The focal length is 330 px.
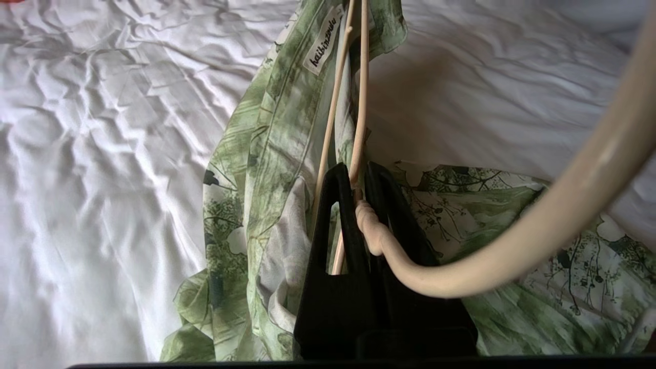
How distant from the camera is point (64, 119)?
436 mm

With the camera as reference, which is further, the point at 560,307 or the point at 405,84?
the point at 405,84

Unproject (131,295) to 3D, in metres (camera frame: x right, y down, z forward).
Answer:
(-0.189, 0.100, 0.320)

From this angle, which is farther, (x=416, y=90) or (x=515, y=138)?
(x=416, y=90)

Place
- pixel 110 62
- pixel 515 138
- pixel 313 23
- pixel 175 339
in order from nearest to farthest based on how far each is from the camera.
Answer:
pixel 313 23
pixel 175 339
pixel 515 138
pixel 110 62

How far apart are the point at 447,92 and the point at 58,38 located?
617 millimetres

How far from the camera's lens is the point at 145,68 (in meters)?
0.484

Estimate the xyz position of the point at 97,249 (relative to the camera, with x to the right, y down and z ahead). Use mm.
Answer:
(-239, 60, 342)

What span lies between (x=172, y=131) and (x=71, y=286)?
0.666 ft

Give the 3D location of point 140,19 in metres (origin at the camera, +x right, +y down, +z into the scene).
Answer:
(-0.314, -0.290, 0.550)

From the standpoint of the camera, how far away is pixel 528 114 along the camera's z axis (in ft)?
1.352

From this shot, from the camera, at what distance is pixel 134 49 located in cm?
50.9

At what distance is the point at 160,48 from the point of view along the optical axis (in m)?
0.507

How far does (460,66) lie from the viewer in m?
0.459

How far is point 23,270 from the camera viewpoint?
13.08 inches

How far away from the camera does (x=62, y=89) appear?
46.1cm

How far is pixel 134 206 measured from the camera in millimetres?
368

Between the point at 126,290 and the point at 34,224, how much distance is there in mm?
142

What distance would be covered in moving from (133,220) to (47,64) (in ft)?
1.072

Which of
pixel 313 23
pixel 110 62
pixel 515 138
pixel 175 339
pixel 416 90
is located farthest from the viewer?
pixel 110 62

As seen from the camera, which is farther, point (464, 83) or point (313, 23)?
point (464, 83)

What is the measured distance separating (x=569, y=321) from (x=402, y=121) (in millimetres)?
269

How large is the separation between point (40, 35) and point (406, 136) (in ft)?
2.008
